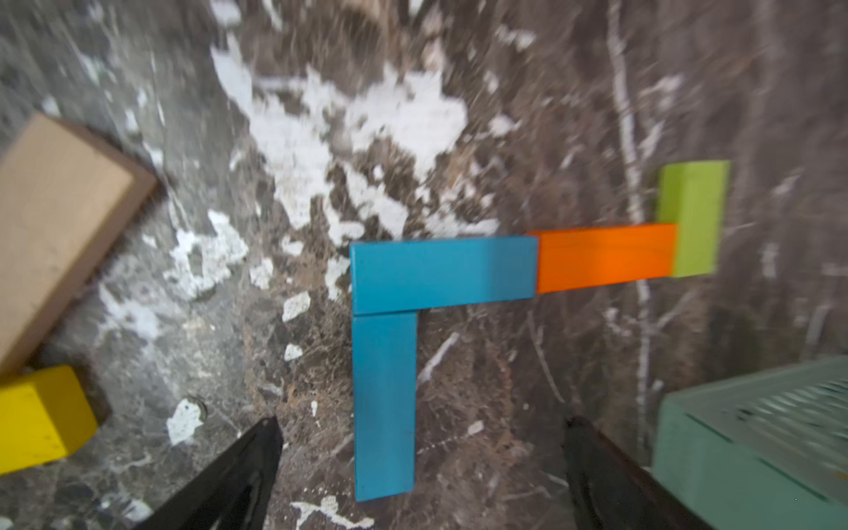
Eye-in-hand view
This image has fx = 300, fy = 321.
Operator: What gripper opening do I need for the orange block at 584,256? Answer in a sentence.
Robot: From the image, the width of the orange block at 584,256 is estimated at 29 millimeters.
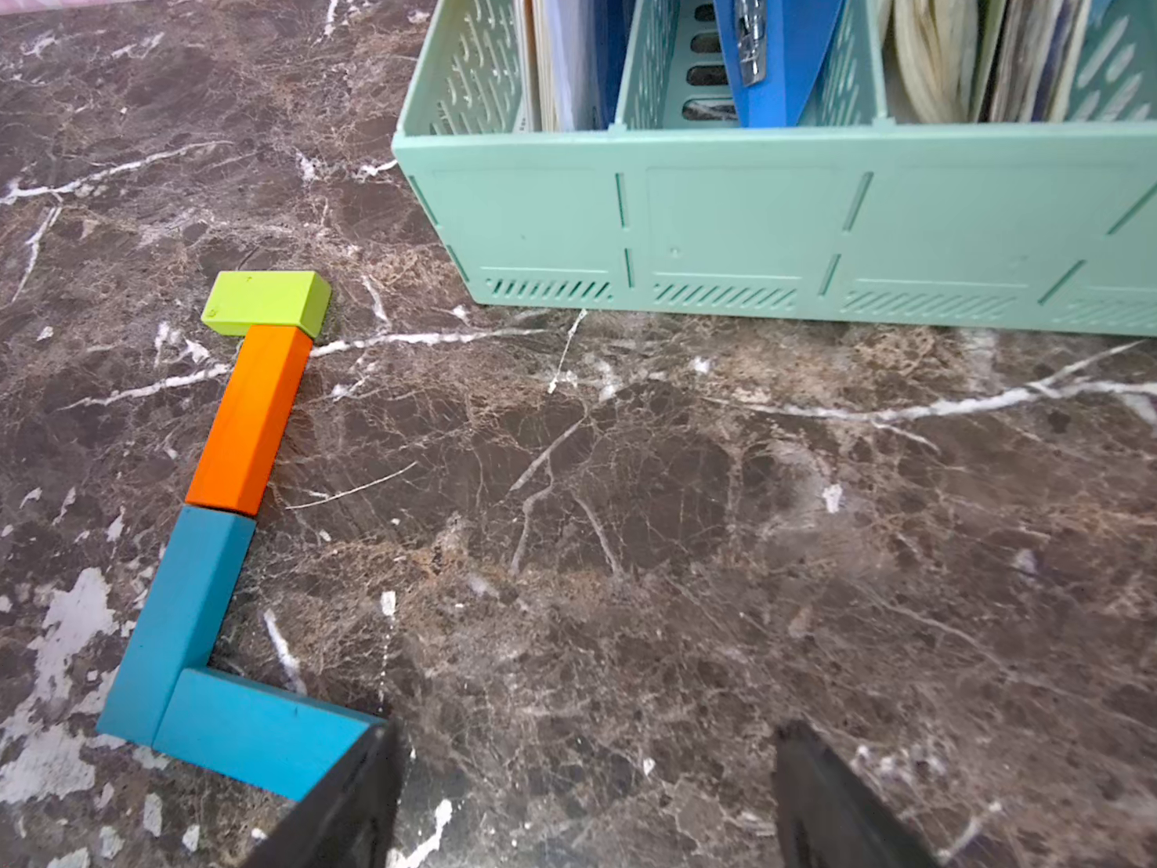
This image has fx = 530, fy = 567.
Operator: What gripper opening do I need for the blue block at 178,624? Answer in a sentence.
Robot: From the image, the width of the blue block at 178,624 is estimated at 33 millimeters.
